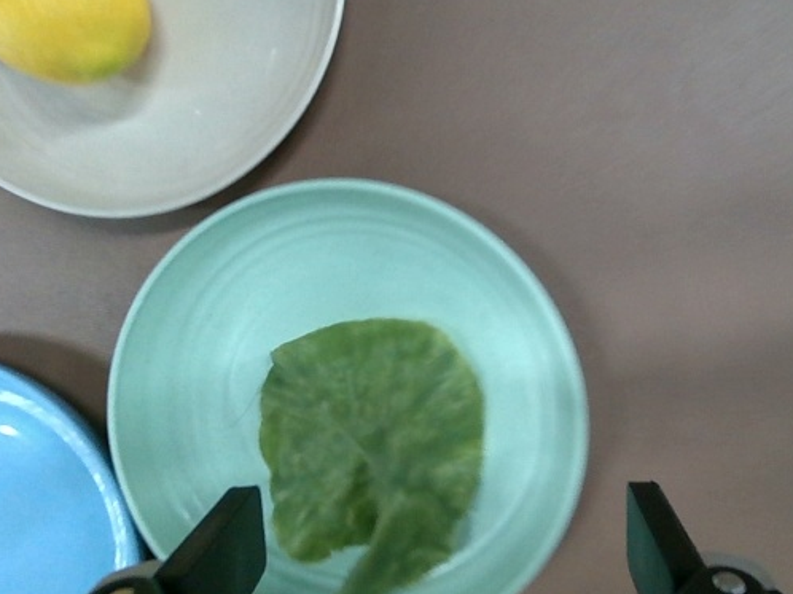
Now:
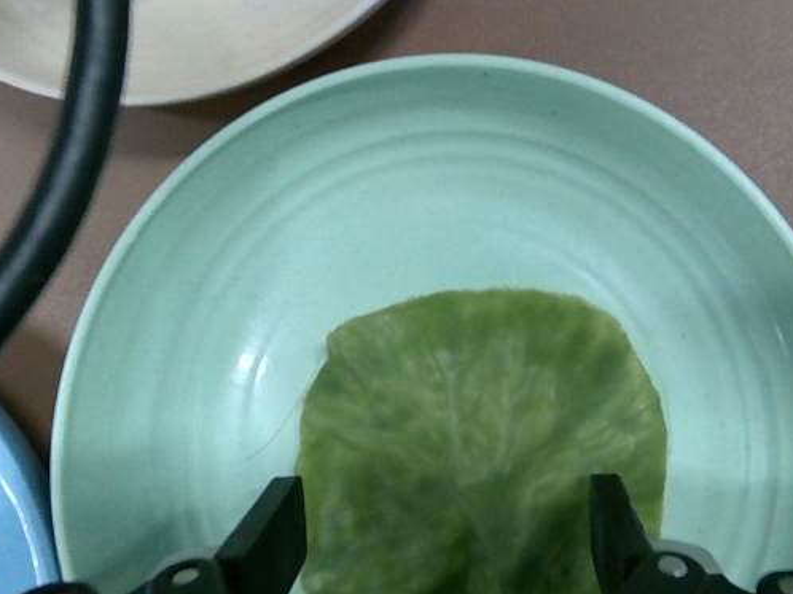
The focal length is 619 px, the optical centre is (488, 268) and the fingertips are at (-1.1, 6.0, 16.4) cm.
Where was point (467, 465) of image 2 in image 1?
[362, 424]
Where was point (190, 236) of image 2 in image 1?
[176, 294]
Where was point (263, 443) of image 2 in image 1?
[238, 416]
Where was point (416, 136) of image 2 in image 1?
[316, 220]
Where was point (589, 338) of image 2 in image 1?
[432, 345]
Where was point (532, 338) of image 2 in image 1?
[398, 345]
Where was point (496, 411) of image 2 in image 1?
[378, 391]
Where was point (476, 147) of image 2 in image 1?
[355, 226]
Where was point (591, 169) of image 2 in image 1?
[428, 238]
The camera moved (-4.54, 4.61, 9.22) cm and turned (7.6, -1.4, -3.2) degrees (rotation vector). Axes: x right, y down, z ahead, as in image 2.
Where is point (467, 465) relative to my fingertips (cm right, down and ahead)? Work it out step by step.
Match in image 1: (362, 424)
Lens distortion: small
Without the rotation = (362, 424) rotated by (-7.6, 1.4, 3.2) degrees = (361, 507)
Parallax in x = 361 − 467 = -106 px
Pixels from centre = 361 − 488 = -127 px
Depth = (focal length × move right − pixels from centre × move ahead) / parallax = (619 × (-4.54) − (-127) × 9.22) / (-106) = (-2810.26 − (-1170.94)) / (-106) = -1639.32 / (-106) = 15.5 cm
Right of the camera = (x − centre x) × depth / focal length = (467 − 488) × 15.5 / 619 = -0.5 cm
Down from the camera = (y − centre y) × depth / focal length = (465 − 268) × 15.5 / 619 = 4.9 cm
From the fingertips = (right, down, depth) − fingertips = (-0.5, 4.9, 15.5) − (-1.1, 6.0, 16.4) = (0.6, -1.1, -0.9) cm
If I closed now, would that point be between the fingertips? maybe
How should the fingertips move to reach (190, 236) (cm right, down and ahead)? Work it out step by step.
Match in image 1: (176, 294)
Lens distortion: small
Without the rotation = (176, 294) rotated by (-7.6, 1.4, 3.2) degrees = (188, 359)
Parallax in y = 359 − 236 = 123 px
Pixels from centre = 359 − 268 = 91 px
Depth = (focal length × move down − pixels from centre × move ahead) / parallax = (619 × 4.61 − 91 × 9.22) / 123 = (2853.59 − 839.02) / 123 = 2014.57 / 123 = 16.4 cm
Right of the camera = (x − centre x) × depth / focal length = (190 − 488) × 16.4 / 619 = -7.9 cm
Down from the camera = (y − centre y) × depth / focal length = (236 − 268) × 16.4 / 619 = -0.8 cm
From the fingertips = (right, down, depth) − fingertips = (-7.9, -0.8, 16.4) − (-1.1, 6.0, 16.4) = (-6.8, -6.8, 0.0) cm
If I closed now, would that point be between the fingertips? no
